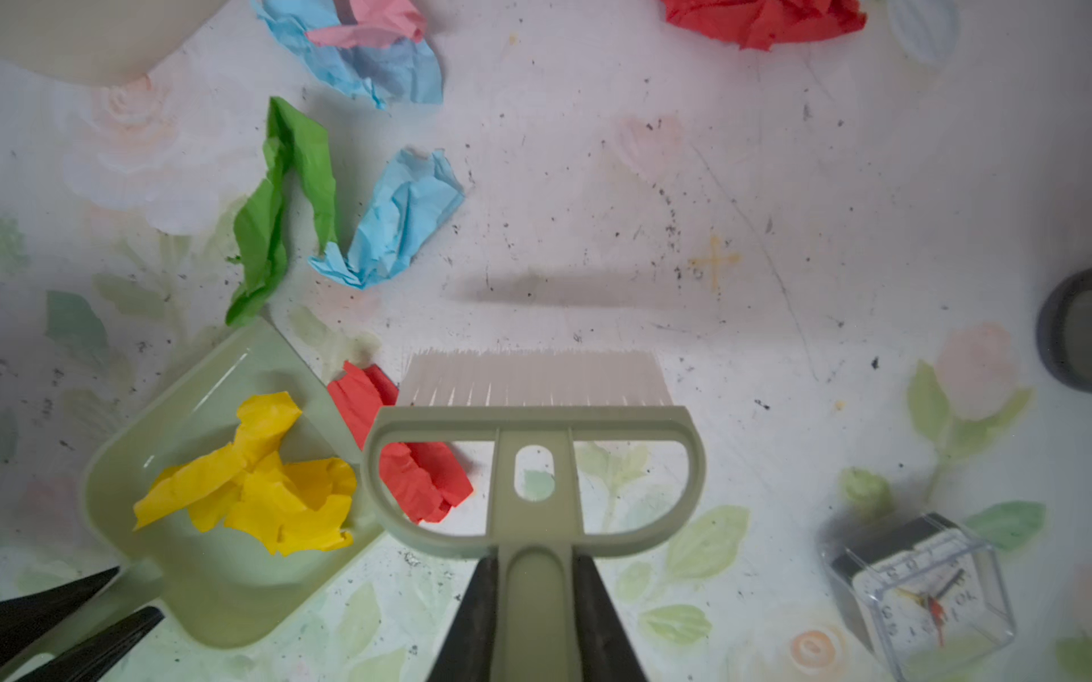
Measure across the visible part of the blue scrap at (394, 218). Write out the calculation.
Real size ≈ 8.1 cm
Edge pixels: (341, 283), (445, 158)
Apparent size = sqrt((445 - 341)^2 + (283 - 158)^2) = 163 px
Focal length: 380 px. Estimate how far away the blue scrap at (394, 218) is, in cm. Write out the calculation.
Depth = focal length * real size / apparent size = 380 * 8.1 / 163 = 18.9 cm
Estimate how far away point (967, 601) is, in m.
0.174
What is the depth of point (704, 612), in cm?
20.9
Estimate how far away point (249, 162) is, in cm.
20.9
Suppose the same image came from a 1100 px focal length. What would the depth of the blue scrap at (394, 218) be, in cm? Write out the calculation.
Depth = focal length * real size / apparent size = 1100 * 8.1 / 163 = 54.7 cm
